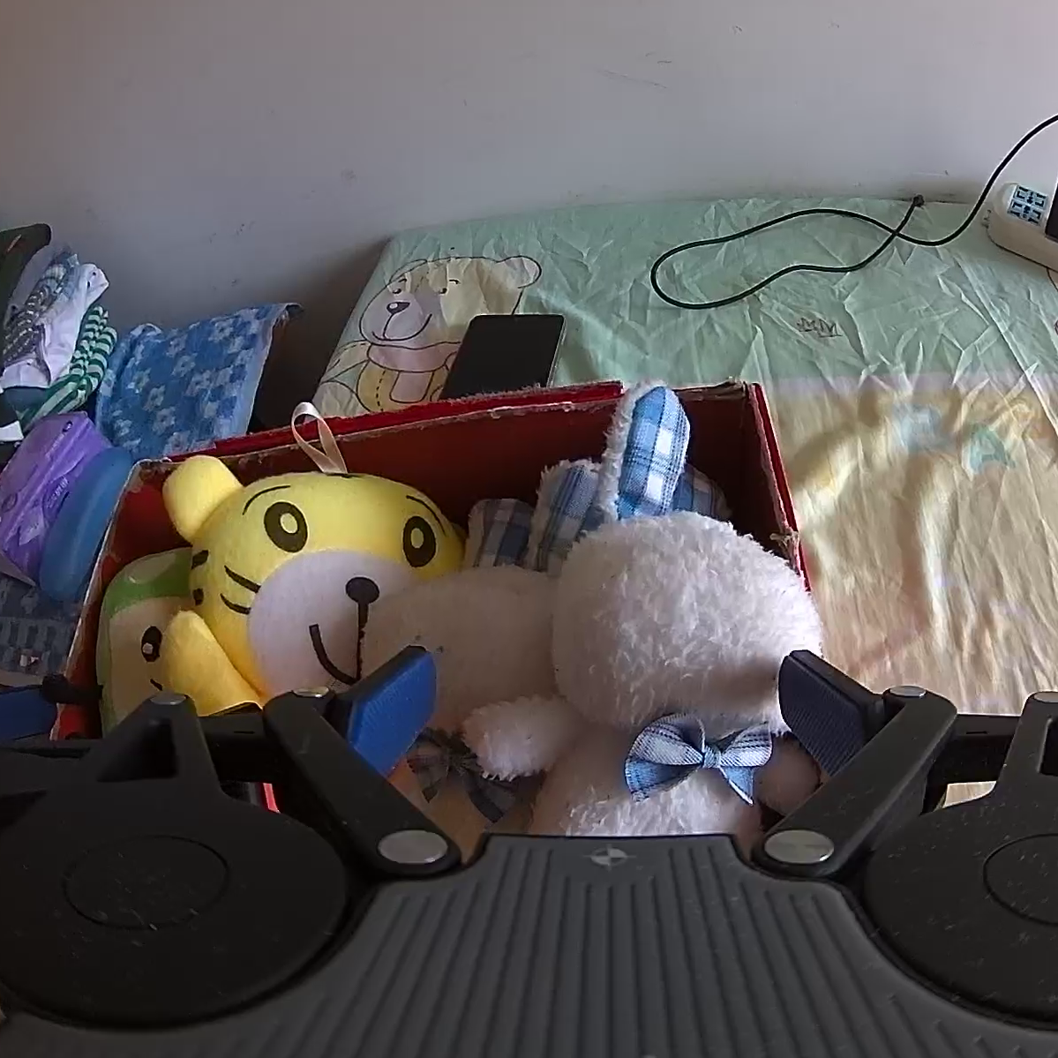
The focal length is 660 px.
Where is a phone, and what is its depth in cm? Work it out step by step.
Pixel: (507, 354)
Endpoints: (455, 356), (556, 356)
Size in pixels = 556 - 455 = 101 px
Physical size ≈ 7.2 cm
Distance from the camera = focal length × physical size / size in pixels = 660 × 7.2 / 101 = 47.0 cm
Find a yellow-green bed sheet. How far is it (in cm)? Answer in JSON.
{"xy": [1031, 490], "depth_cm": 34.8}
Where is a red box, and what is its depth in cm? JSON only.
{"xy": [473, 450], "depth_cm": 26.0}
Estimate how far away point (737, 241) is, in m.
0.526
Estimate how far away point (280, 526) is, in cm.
20.5
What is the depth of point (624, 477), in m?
0.201
